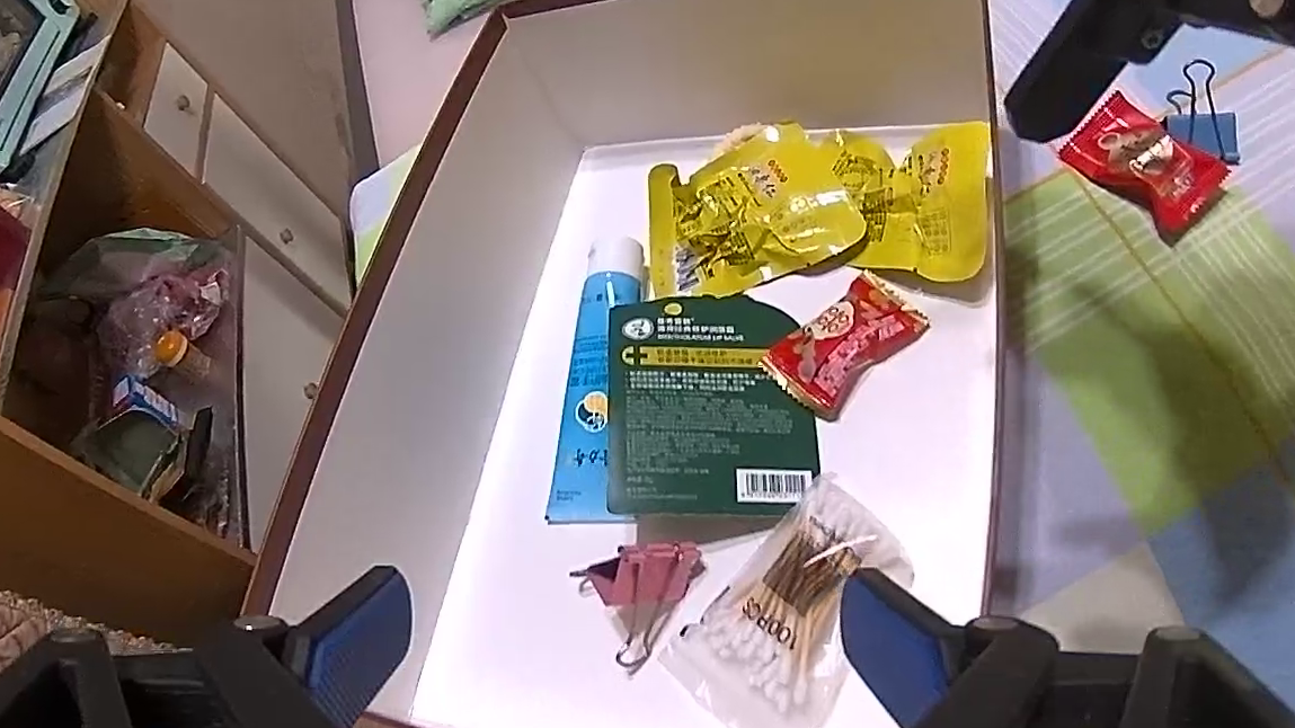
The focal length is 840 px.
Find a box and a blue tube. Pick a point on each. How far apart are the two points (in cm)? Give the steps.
Box: at (425, 455), depth ≈ 36.6 cm
Blue tube: at (582, 460), depth ≈ 38.2 cm
Gap across the image ≈ 6.9 cm
Depth gap = 38.2 - 36.6 = 1.6 cm
Straight-line distance = √(gap across the image² + depth gap²) = √(6.9² + 1.6²) = 7.1 cm
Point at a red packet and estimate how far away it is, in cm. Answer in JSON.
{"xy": [1120, 145], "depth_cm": 34.8}
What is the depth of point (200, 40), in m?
1.236
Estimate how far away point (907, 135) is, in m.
0.408
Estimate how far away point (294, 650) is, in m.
0.099
